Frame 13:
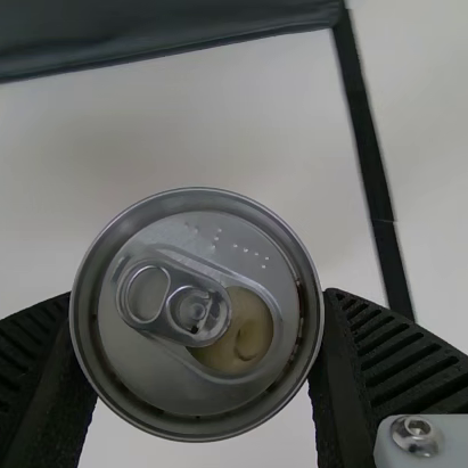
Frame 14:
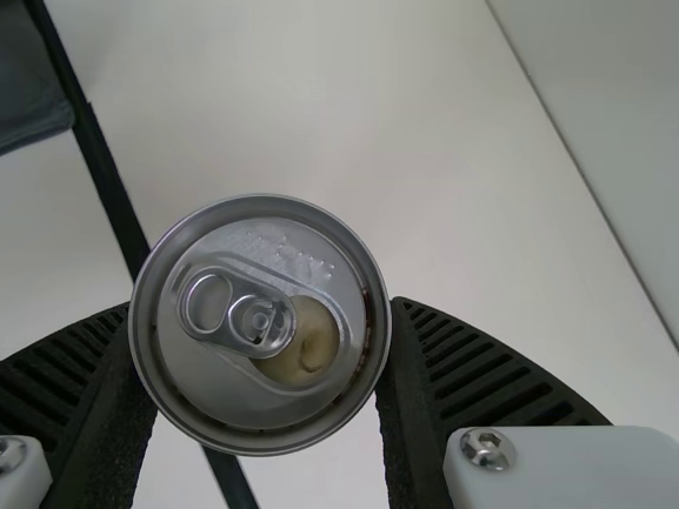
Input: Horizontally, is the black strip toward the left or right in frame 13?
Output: right
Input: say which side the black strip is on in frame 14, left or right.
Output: left
